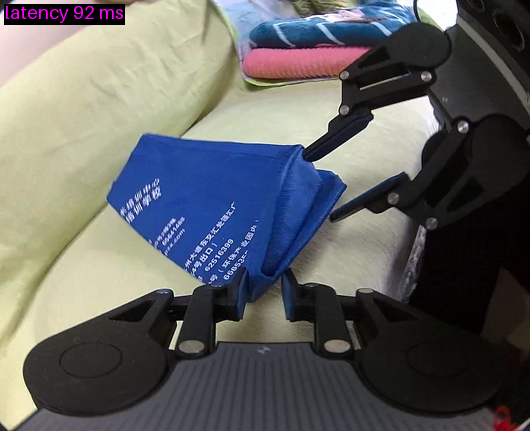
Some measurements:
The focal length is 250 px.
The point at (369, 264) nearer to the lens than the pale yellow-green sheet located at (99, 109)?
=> yes
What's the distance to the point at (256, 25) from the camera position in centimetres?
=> 64.7 centimetres from the camera.
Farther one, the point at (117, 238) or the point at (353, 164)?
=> The point at (117, 238), by depth.
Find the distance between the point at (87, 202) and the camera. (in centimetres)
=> Depth: 47.0 centimetres.
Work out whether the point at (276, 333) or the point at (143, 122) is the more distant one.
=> The farther one is the point at (143, 122).
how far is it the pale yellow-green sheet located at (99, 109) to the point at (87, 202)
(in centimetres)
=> Somewhere around 21.8 centimetres.
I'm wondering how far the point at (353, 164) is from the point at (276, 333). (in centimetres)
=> Roughly 21.2 centimetres.
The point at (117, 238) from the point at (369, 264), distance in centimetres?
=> The distance is about 40.1 centimetres.
